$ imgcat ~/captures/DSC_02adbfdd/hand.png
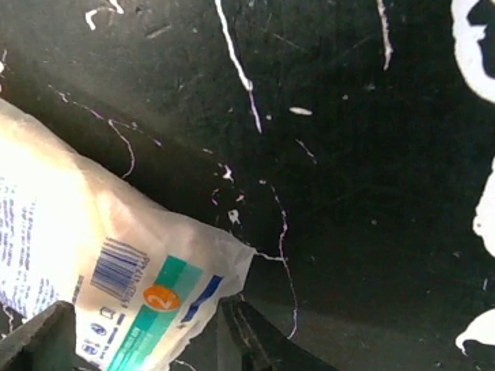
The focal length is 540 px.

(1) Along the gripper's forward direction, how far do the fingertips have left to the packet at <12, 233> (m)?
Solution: 0.016
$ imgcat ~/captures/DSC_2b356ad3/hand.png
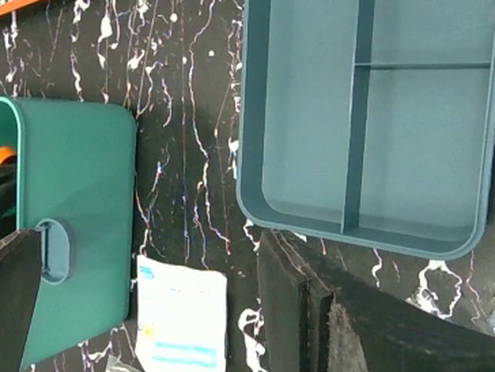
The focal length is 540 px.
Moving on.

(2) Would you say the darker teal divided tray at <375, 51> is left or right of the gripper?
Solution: right
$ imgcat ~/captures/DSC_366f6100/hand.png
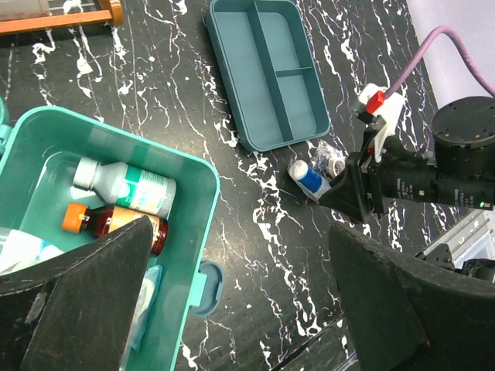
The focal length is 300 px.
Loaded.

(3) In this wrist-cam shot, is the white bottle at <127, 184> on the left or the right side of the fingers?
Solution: left
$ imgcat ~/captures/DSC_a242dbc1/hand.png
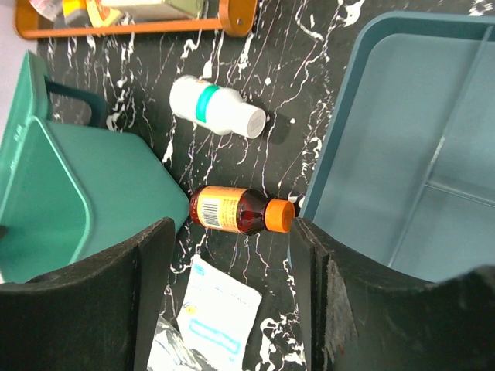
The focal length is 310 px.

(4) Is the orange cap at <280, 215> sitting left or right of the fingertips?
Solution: right
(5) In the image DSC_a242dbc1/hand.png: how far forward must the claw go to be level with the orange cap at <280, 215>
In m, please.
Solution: 0.064
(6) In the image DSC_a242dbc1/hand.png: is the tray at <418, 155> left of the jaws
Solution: No.
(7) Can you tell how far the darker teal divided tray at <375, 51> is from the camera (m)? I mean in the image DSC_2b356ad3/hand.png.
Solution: 0.332
